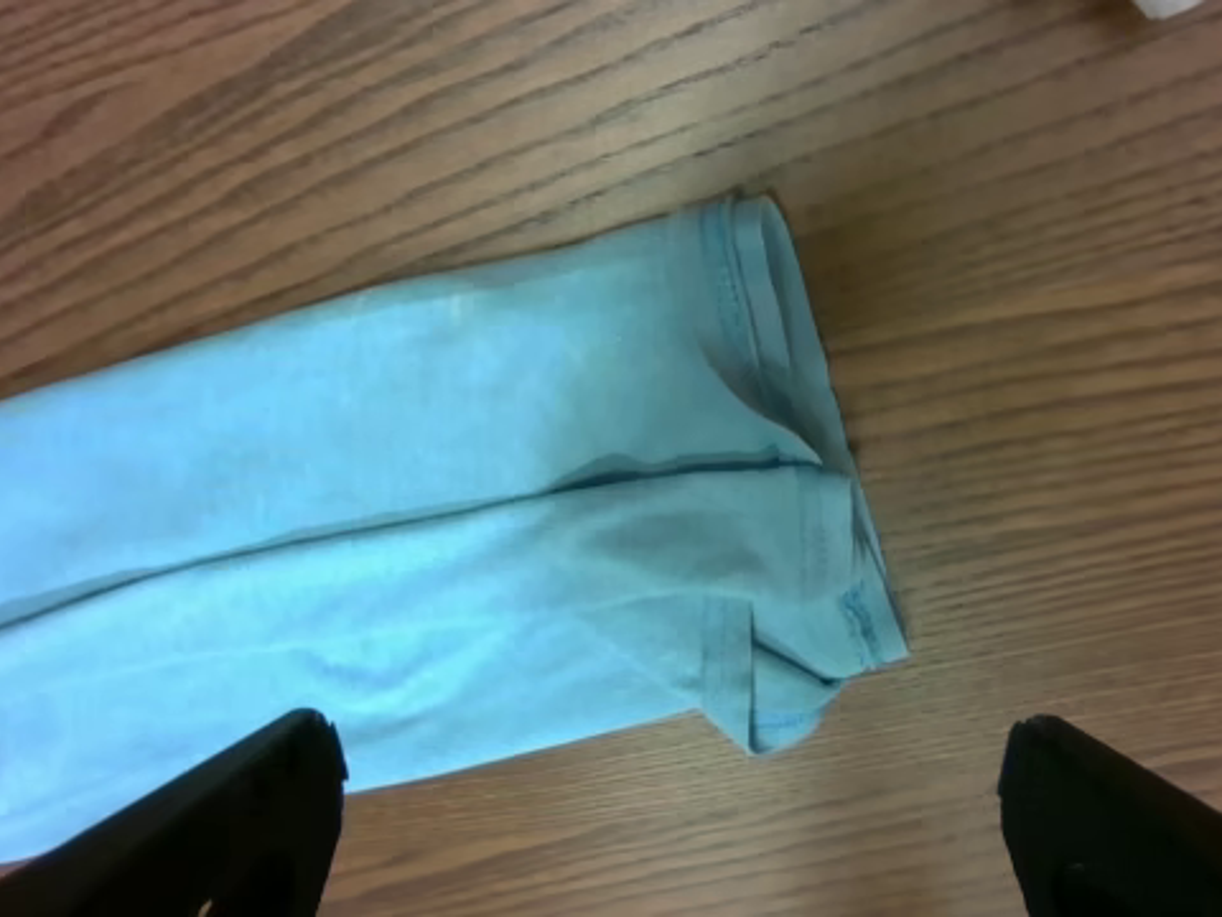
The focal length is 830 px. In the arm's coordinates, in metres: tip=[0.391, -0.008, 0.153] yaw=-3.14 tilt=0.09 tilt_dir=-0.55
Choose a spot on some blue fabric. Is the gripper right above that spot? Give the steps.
Blue fabric: at (459, 513)
Where the gripper would land: (714, 373)
Error right in the image ≈ -0.081 m
Error up in the image ≈ -0.051 m
Image right, in the arm's axes = (cos(yaw), sin(yaw)) = (cos(-3.14), sin(-3.14)) = (-1.000, -0.002)
Image up, in the arm's axes = (-sin(yaw), cos(yaw)) = (0.002, -1.000)
Move = error right × image right + error up × image up = -0.081 × (-1.000, -0.002) + (-0.051) × (0.002, -1.000) = (0.081, 0.051) m
Goal = tip + move = (0.391, -0.008) + (0.081, 0.051) = (0.472, 0.043) m
Length of the move = √(0.081² + 0.051²) = 0.096 m
Lined up (within 0.02 m)? 0.096 ≥ 0.02, so no
